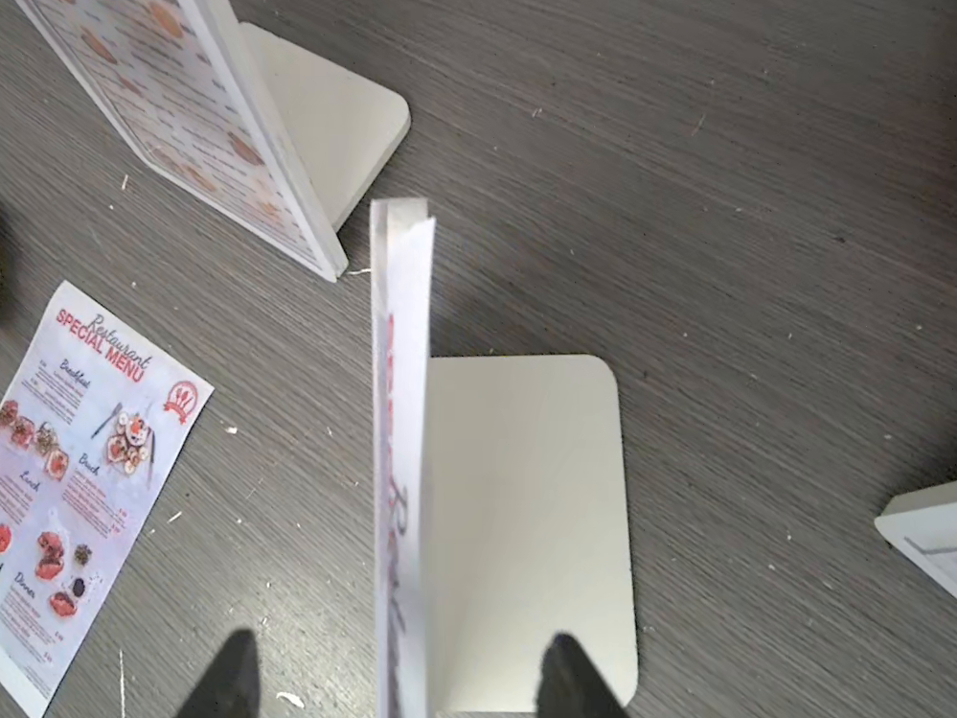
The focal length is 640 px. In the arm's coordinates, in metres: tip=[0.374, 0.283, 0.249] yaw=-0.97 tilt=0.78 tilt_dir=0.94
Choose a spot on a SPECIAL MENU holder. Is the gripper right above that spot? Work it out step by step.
SPECIAL MENU holder: pixel (240, 116)
Going straight down, the gripper lands at: (577, 537)
Gap right in the image: about -0.110 m
Gap up in the image: about 0.154 m
Image right, in the arm's axes = (cos(yaw), sin(yaw)) = (cos(-0.97), sin(-0.97)) = (0.565, -0.825)
Image up, in the arm's axes = (-sin(yaw), cos(yaw)) = (0.825, 0.565)
Move = gap right * image right + gap up * image up = -0.110 * (0.565, -0.825) + 0.154 * (0.825, 0.565) = (0.065, 0.178) m
Target = tip + move = (0.374, 0.283) + (0.065, 0.178) = (0.439, 0.461) m
Length of the move = sqrt(0.065^2 + 0.178^2) = 0.189 m
Lined up (within 0.02 m)? 0.189 >= 0.02, so no
